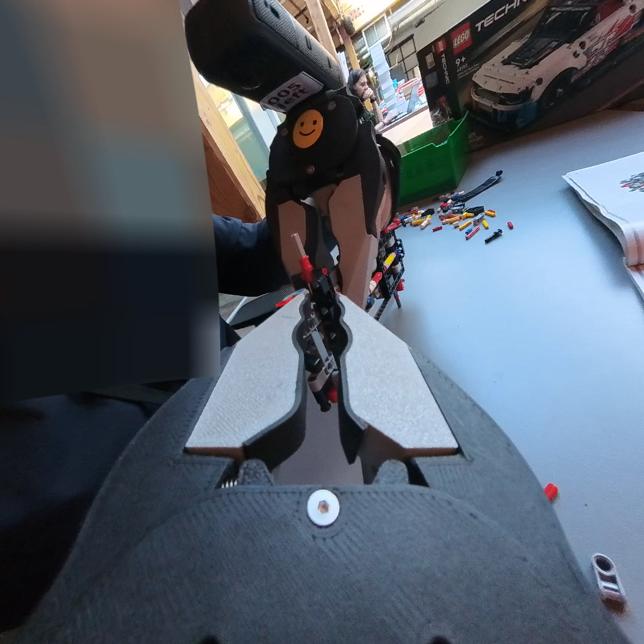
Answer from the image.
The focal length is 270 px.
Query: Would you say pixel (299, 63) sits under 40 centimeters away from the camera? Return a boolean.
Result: true
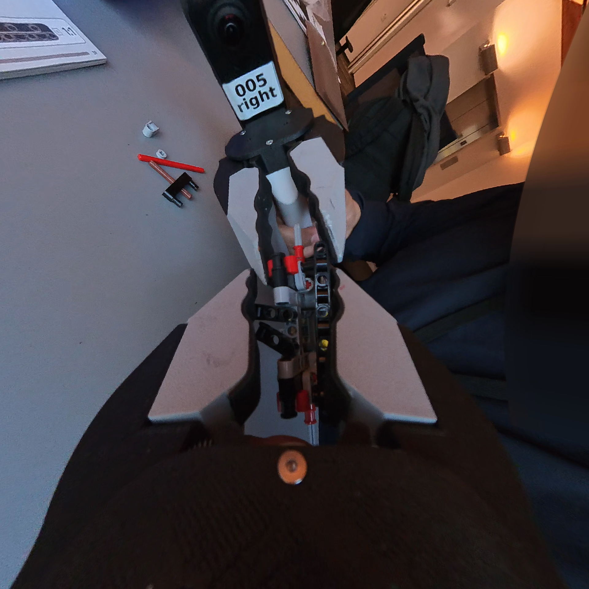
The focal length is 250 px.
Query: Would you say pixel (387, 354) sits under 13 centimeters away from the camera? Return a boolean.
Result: true
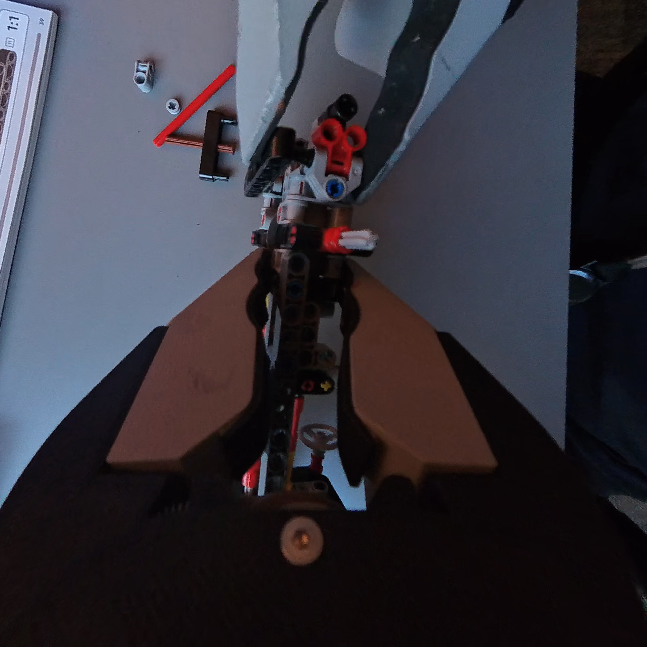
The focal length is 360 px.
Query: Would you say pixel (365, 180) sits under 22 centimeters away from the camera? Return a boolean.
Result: true
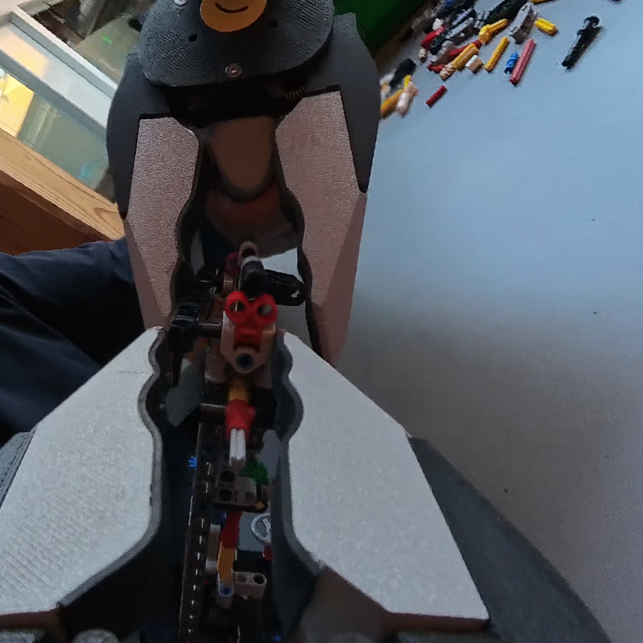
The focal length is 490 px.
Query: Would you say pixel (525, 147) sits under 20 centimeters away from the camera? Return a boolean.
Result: false
